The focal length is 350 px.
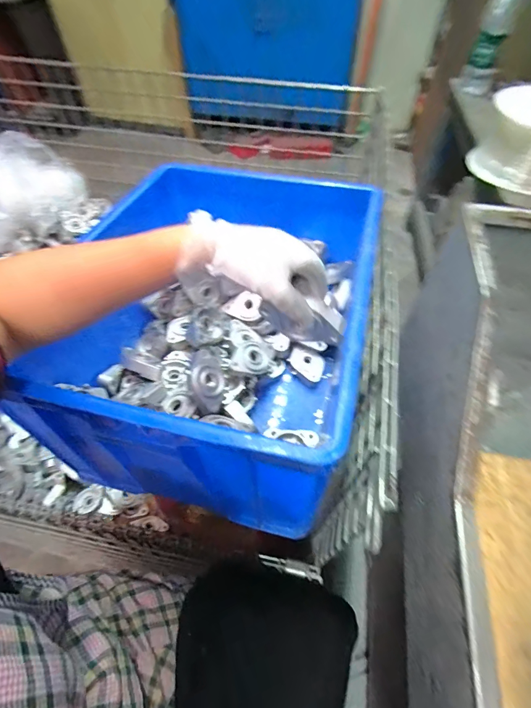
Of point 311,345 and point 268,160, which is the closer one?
point 311,345

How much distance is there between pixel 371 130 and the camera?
41.98 inches

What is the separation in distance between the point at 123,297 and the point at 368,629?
1040mm

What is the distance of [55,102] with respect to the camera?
101.2 centimetres

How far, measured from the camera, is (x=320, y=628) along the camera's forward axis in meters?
0.509

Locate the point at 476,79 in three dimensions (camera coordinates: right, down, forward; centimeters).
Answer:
(82.6, -106.4, 141.0)

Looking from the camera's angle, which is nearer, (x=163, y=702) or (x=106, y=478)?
(x=163, y=702)

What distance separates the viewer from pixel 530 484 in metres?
0.336

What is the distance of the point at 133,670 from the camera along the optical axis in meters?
0.375

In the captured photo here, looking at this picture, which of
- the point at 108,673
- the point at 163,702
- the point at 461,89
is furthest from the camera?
the point at 461,89

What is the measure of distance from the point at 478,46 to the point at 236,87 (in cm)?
101.3

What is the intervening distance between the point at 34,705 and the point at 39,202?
126.4 centimetres

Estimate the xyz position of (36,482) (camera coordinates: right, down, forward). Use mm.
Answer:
(-616, 350, 951)

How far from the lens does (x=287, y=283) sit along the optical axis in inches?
13.90

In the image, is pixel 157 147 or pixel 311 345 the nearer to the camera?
pixel 311 345

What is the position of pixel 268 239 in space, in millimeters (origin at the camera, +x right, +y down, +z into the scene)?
(4, -111, 352)

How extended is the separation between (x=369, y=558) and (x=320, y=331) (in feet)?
2.943

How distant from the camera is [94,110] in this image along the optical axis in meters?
1.034

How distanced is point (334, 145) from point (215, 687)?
1.312m

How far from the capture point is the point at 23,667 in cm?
20.1

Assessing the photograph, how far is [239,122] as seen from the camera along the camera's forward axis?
104.2cm

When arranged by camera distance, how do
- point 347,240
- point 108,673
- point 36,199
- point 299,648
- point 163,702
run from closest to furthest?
point 108,673
point 163,702
point 299,648
point 347,240
point 36,199

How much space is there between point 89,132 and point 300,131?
0.626 metres
